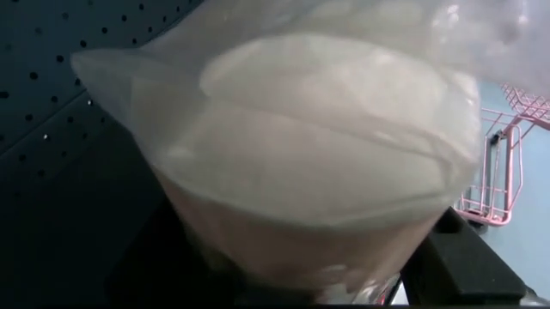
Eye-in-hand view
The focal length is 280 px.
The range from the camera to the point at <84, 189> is 27.2 centimetres.
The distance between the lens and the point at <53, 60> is 24.2 centimetres.
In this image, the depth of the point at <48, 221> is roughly 25.1 centimetres.
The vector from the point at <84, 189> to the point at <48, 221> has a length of 3.9 centimetres.
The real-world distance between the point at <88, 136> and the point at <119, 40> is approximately 10.6 centimetres.
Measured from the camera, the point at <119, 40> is 28.8 centimetres away.
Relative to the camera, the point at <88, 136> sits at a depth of 29.4 centimetres.
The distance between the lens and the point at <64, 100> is 26.0 centimetres.
